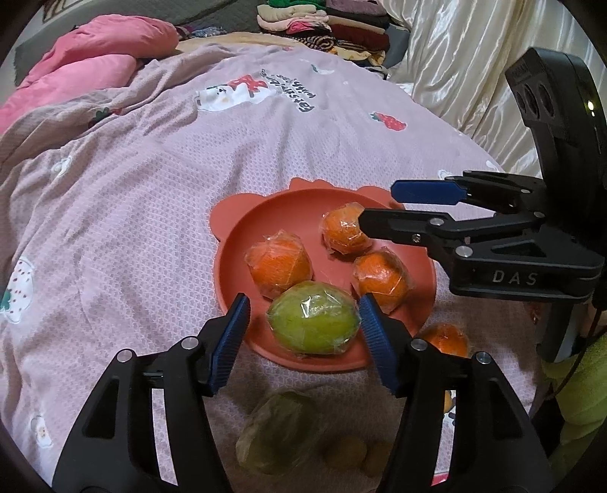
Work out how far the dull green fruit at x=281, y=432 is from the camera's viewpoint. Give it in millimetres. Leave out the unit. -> 78
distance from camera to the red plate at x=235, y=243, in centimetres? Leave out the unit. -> 15
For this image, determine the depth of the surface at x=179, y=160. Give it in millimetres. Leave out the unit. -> 183
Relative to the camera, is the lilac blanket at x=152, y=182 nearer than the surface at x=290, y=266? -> No.
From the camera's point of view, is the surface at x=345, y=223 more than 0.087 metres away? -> Yes.
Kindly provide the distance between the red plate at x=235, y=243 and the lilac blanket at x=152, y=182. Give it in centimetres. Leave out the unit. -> 10
